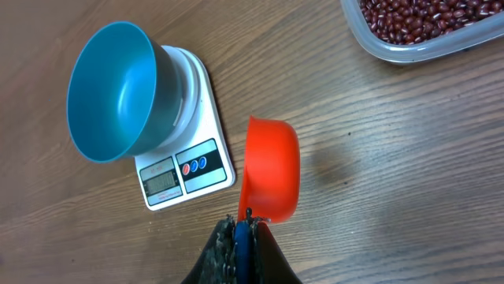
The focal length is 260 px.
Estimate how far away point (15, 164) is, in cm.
61.2
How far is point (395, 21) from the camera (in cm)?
22.0
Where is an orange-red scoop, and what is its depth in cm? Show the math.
Position in the image: (270, 186)
Opposite edges: (266, 217), (277, 120)
Size in the image = √((277 - 266)² + (217 - 120)²) = 98 px
Physical size ≈ 5.3 cm
Depth = focal length × physical size / size in the image = 260 × 5.3 / 98 = 14.1 cm
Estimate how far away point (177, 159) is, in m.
0.345
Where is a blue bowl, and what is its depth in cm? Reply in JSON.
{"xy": [124, 91], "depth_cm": 37.0}
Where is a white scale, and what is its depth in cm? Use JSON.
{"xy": [184, 170], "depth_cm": 34.0}
